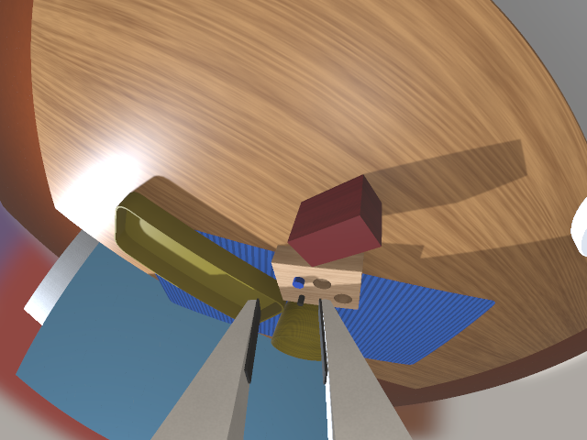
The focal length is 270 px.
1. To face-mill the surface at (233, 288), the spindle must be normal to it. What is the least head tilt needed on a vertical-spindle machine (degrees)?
0
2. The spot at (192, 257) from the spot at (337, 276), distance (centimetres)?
20
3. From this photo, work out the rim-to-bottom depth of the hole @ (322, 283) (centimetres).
1
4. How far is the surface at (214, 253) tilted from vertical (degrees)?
0
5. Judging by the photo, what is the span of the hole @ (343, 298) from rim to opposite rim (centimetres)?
2
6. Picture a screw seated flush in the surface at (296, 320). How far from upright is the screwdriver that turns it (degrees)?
87
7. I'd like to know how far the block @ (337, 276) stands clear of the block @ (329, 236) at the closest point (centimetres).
3
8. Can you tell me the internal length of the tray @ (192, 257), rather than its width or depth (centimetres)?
24
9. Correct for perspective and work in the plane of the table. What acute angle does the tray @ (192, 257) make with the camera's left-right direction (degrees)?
34
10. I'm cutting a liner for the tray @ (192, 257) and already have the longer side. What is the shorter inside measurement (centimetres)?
11
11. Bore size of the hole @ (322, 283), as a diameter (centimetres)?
2
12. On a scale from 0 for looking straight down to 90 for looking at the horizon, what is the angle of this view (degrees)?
46
